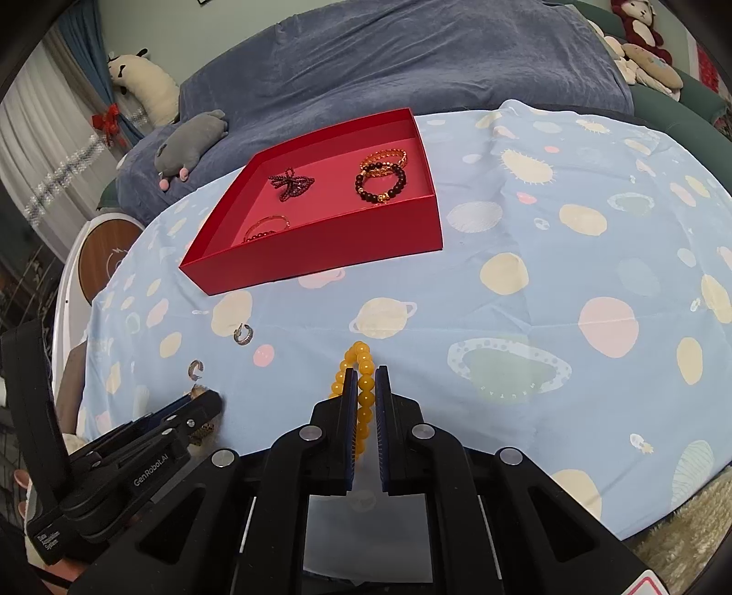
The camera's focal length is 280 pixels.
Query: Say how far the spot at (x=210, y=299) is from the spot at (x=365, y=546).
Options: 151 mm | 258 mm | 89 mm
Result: 258 mm
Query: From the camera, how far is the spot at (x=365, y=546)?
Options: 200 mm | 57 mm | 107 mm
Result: 107 mm
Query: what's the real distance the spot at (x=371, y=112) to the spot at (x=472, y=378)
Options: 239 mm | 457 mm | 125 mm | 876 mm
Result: 876 mm
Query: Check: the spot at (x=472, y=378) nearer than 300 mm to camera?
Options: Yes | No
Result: Yes
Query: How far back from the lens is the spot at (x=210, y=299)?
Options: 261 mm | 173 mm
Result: 261 mm
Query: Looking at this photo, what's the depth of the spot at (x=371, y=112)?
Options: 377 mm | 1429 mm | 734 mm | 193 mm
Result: 734 mm
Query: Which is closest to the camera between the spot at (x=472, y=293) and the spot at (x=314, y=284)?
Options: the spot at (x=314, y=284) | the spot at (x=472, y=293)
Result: the spot at (x=472, y=293)
